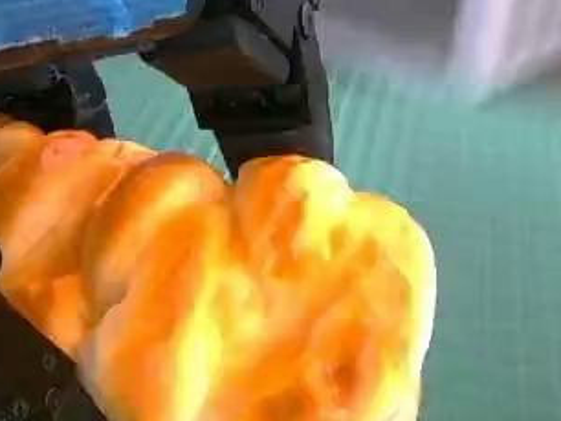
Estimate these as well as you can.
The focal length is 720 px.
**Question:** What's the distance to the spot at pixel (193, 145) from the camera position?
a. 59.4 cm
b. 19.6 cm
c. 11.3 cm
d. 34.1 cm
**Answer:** d

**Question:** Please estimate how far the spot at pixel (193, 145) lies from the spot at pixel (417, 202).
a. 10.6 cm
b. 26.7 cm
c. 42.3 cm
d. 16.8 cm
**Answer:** a

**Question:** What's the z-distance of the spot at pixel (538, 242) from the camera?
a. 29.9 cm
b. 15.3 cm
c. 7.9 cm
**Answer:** a

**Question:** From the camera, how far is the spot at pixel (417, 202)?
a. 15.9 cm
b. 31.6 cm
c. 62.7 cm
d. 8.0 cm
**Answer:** b

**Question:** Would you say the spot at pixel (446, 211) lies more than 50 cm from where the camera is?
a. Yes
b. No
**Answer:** b

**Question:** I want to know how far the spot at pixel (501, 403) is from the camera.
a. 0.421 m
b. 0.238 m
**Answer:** b

